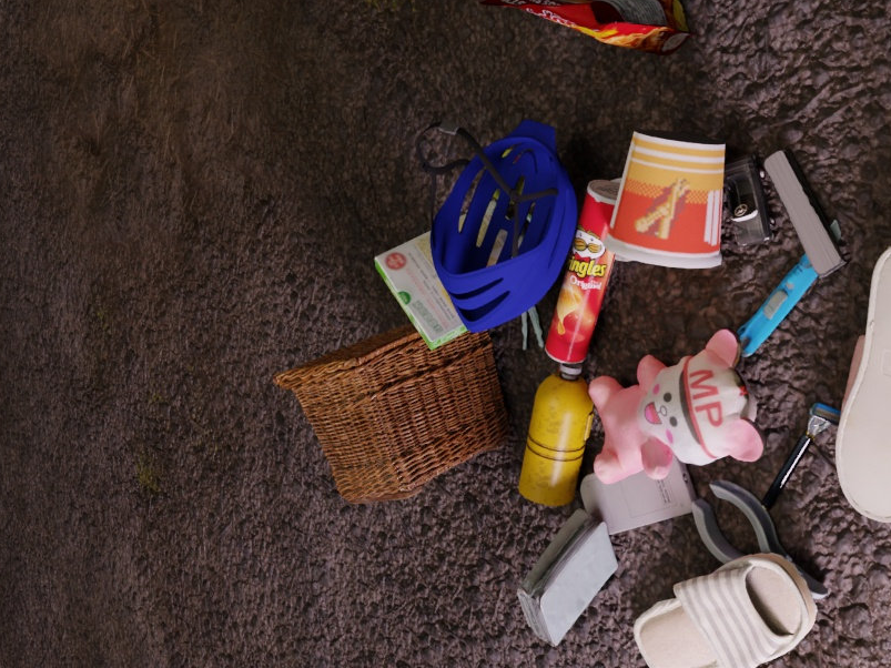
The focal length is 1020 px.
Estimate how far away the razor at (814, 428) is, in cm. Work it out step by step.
Edge pixels: (834, 408), (761, 502)
Real span parallel to the image plane ≈ 12.2 cm
Span in pixels = sqrt((834 - 761)^2 + (502 - 408)^2) = 119 px
Depth = focal length * real span / span in pixels = 1020 * 12.2 / 119 = 104.6 cm
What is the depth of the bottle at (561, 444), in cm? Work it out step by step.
Edge pixels: (573, 365), (546, 506)
Real span parallel to the image plane ≈ 17.1 cm
Span in pixels = sqrt((573 - 546)^2 + (506 - 365)^2) = 144 px
Depth = focal length * real span / span in pixels = 1020 * 17.1 / 144 = 121.1 cm
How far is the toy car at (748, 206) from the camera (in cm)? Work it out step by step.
Edge pixels: (737, 159), (755, 245)
Real span parallel to the image plane ≈ 9.0 cm
Span in pixels = sqrt((755 - 737)^2 + (245 - 159)^2) = 88 px
Depth = focal length * real span / span in pixels = 1020 * 9.0 / 88 = 104.3 cm
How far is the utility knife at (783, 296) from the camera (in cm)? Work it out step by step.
Edge pixels: (841, 232), (741, 347)
Real span parallel to the image plane ≈ 15.5 cm
Span in pixels = sqrt((841 - 741)^2 + (347 - 232)^2) = 152 px
Depth = focal length * real span / span in pixels = 1020 * 15.5 / 152 = 104.0 cm
